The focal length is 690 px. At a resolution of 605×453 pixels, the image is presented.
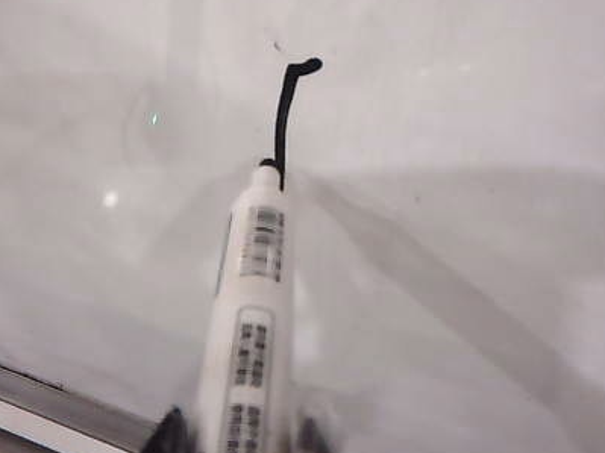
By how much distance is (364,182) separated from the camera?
0.175 m

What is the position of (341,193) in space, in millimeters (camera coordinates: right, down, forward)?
(10, -9, 179)

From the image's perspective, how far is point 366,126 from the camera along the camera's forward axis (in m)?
0.167

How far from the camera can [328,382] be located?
21.5 centimetres

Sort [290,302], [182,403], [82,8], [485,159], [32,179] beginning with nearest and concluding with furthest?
[290,302] → [485,159] → [82,8] → [32,179] → [182,403]

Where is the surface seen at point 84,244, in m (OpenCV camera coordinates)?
(-0.071, 0.006, 0.226)

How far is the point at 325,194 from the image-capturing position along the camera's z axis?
18.1 centimetres

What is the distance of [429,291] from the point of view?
18.4 centimetres

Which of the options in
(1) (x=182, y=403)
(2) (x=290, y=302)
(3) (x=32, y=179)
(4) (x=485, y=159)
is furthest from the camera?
(1) (x=182, y=403)

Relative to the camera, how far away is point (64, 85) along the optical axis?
7.72 inches

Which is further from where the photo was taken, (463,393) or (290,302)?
(463,393)

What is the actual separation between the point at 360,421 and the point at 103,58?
132mm

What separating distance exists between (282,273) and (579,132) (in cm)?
7.1

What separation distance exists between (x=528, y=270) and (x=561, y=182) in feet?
0.083

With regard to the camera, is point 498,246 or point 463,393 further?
point 463,393

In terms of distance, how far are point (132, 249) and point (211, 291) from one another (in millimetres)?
29

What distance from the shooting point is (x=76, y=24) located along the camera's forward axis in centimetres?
18.4

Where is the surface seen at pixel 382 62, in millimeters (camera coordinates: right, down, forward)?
(19, -38, 157)

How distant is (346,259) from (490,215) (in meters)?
0.042

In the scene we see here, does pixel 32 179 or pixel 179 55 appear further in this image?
pixel 32 179

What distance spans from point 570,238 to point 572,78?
0.039 m

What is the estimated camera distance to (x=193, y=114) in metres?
0.184

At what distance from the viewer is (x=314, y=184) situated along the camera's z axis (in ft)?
0.593
